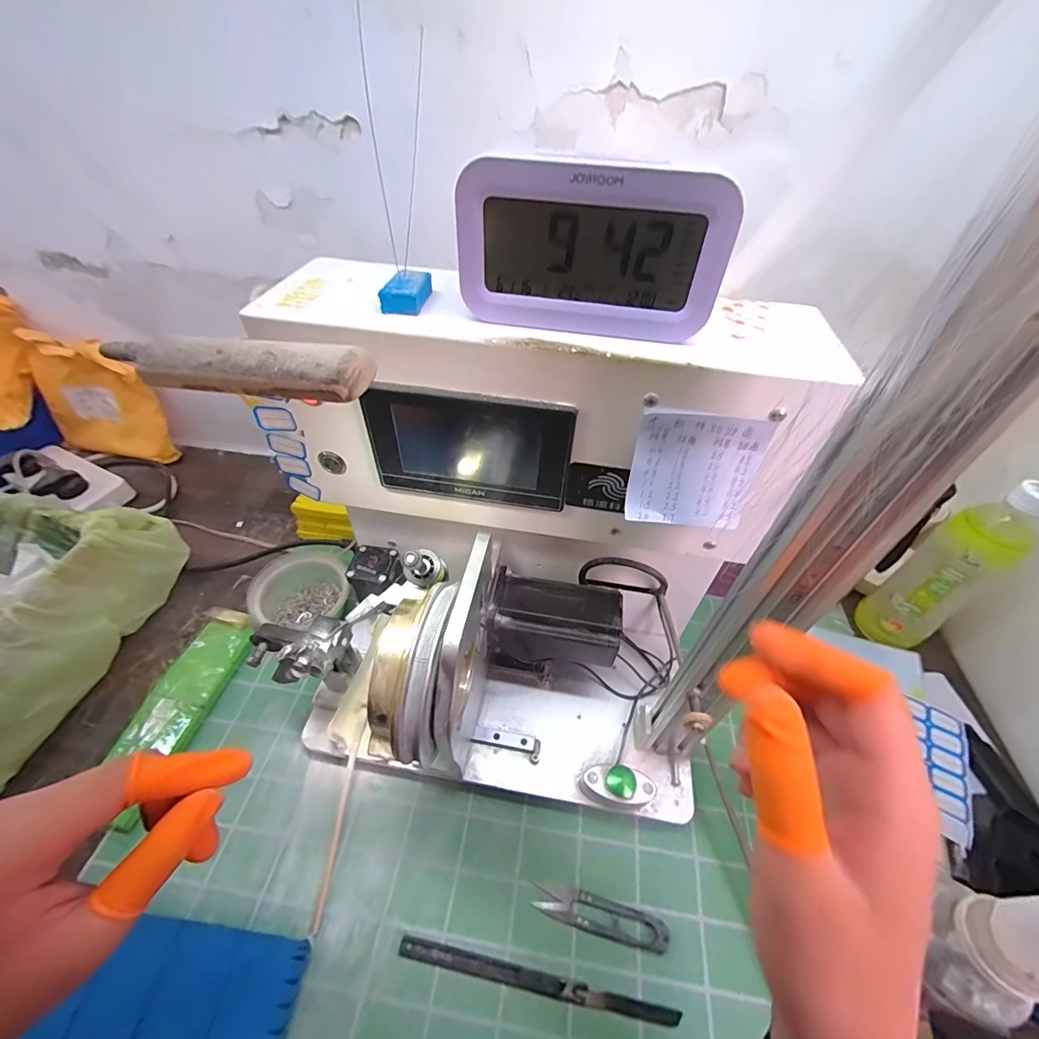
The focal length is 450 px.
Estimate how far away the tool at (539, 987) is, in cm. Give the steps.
Opposite edges: (399, 943), (679, 1022)
True size parallel to the image plane: about 20.6 cm
Size in the image = sqrt((679 - 399)^2 + (1022 - 943)^2) = 291 px
Distance from the camera = focal length * true size / size in the image = 450 * 20.6 / 291 = 31.9 cm
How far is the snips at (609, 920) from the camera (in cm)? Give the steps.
Opposite edges: (532, 901), (668, 947)
True size parallel to the image plane: about 10.9 cm
Size in the image = sqrt((668 - 532)^2 + (947 - 901)^2) = 144 px
Distance from the camera = focal length * true size / size in the image = 450 * 10.9 / 144 = 34.1 cm
